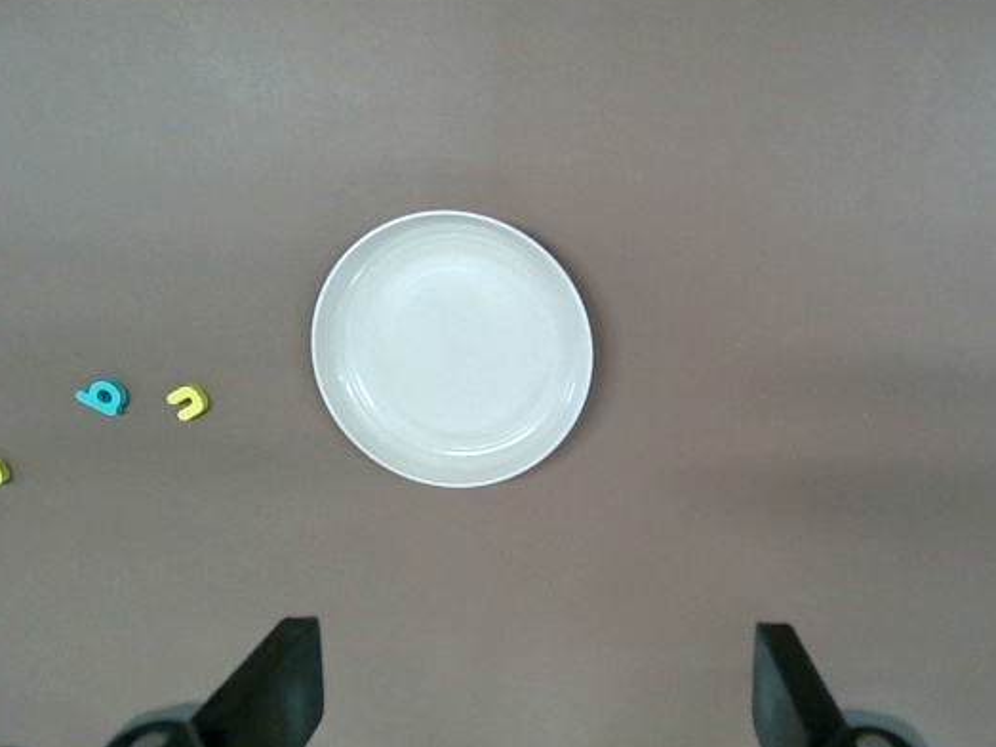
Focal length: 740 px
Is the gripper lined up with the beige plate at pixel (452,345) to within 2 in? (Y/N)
N
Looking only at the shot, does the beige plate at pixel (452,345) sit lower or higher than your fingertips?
higher
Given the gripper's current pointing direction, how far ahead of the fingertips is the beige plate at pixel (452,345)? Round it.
about 38 cm
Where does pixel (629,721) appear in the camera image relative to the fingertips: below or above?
below
